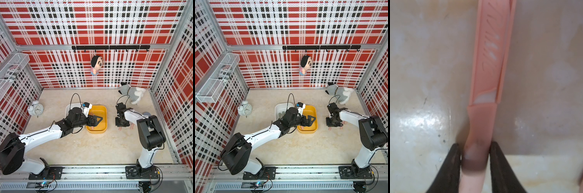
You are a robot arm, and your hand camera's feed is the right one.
The fingertips would come level with the pink knife seen at (490,46) after a forward move of 13 mm.
The end effector points straight at the pink knife seen at (490,46) after shifting 10 mm right and 70 mm up.
